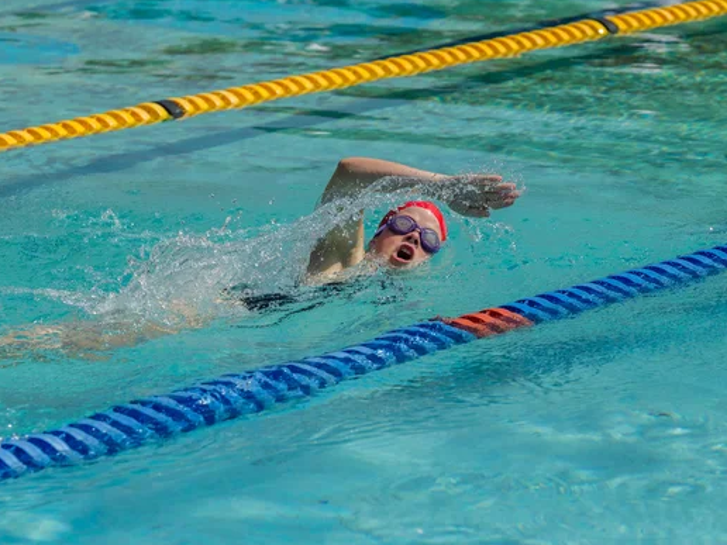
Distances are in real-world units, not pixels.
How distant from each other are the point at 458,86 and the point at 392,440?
305 inches

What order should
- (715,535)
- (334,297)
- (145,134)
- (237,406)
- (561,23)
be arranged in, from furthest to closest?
(561,23) > (145,134) > (334,297) > (237,406) > (715,535)

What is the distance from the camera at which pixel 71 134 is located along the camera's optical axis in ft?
37.7

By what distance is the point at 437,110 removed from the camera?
13101 mm

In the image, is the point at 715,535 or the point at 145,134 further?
the point at 145,134

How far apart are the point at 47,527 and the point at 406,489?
2.76 ft

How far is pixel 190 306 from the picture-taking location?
828 cm

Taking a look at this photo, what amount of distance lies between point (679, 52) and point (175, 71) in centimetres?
295

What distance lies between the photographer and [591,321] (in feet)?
26.4

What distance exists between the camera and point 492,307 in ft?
27.4

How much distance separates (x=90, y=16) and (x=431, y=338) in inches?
394

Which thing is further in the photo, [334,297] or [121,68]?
[121,68]

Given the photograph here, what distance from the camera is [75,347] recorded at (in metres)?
7.57

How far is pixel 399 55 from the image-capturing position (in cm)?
1450

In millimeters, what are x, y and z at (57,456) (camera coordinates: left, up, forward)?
(716, -431, 5959)

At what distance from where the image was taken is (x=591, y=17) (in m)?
15.4

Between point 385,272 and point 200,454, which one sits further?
point 385,272

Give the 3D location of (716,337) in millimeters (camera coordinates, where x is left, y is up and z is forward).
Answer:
(-1079, -198, 7793)

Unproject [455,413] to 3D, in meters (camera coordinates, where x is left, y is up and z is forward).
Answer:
(-0.24, -0.37, 6.67)

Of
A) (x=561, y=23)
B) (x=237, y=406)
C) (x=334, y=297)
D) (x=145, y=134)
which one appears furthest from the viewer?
(x=561, y=23)

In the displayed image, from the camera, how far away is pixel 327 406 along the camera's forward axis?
677cm

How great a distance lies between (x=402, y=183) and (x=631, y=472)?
2.96 meters

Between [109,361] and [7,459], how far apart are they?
171cm
